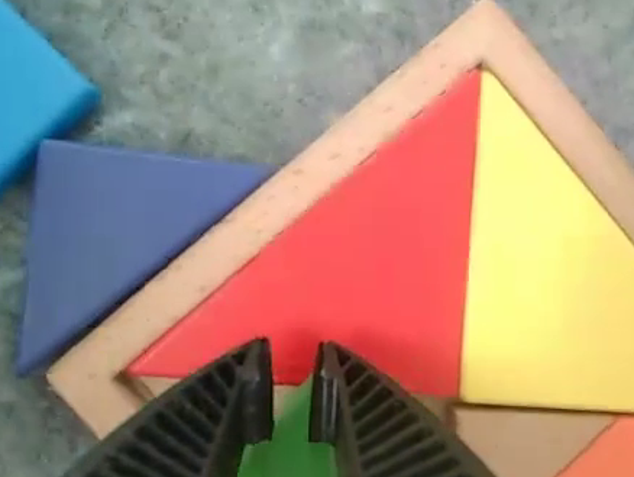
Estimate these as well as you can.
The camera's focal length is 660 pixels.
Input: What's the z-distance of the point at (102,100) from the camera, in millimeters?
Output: 145 millimeters
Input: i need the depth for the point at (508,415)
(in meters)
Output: 0.143 meters
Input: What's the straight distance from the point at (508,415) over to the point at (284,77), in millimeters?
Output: 89 millimeters
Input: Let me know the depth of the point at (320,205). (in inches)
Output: 5.5 inches
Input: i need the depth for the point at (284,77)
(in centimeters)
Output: 15.0 centimeters
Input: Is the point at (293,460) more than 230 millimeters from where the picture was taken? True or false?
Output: false
